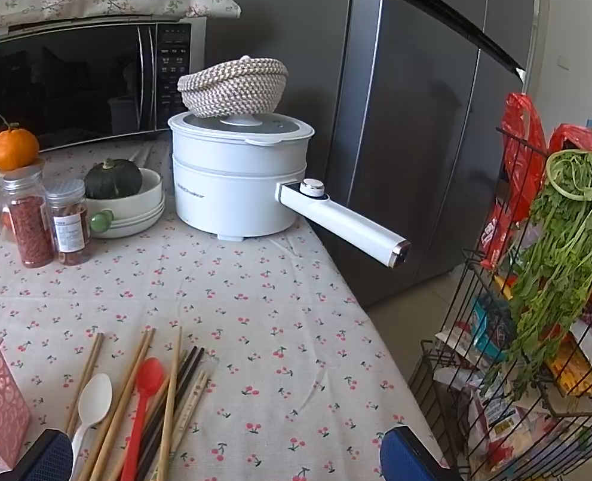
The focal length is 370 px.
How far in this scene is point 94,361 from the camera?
12.83 inches

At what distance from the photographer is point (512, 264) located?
1.293ft

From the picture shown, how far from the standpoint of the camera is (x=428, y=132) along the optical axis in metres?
0.769

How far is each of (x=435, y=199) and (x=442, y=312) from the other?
35.6 cm

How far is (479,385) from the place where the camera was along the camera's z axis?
15.96 inches

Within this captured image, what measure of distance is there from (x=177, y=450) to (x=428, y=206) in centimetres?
83.2

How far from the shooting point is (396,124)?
68.4 centimetres

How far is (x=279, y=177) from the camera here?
546 millimetres

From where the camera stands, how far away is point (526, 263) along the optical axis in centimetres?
29.0

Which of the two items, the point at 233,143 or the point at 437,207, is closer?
the point at 233,143

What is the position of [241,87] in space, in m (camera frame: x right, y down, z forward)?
(-0.069, -0.229, 0.509)

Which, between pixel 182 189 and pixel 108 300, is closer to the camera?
pixel 108 300

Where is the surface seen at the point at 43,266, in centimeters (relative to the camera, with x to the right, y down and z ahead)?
(-36.8, 2.1, 45.2)

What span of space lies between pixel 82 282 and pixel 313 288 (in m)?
0.320

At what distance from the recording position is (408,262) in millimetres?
991

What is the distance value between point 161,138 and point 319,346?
1.964 ft

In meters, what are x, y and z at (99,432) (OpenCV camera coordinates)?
(-0.167, 0.161, 0.251)

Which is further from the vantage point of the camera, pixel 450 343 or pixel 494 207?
pixel 450 343

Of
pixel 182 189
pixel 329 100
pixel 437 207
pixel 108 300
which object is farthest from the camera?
pixel 437 207

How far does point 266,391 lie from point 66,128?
601 mm

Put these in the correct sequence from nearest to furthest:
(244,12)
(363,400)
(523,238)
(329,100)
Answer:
1. (363,400)
2. (523,238)
3. (329,100)
4. (244,12)

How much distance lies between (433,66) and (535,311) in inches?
23.22

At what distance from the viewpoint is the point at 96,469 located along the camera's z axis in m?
0.220
